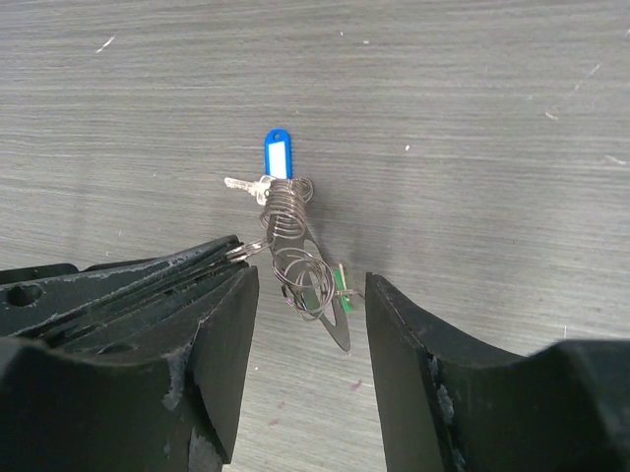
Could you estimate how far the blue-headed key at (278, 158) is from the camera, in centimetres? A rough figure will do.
30 centimetres from the camera.
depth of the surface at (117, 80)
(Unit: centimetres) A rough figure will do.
About 36 centimetres.
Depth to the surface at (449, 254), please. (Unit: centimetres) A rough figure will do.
Approximately 27 centimetres.
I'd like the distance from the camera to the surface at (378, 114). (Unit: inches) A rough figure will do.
Maybe 11 inches.
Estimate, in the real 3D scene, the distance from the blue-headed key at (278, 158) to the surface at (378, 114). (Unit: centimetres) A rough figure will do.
It comes to 8 centimetres.
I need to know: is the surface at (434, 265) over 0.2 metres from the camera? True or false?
True.
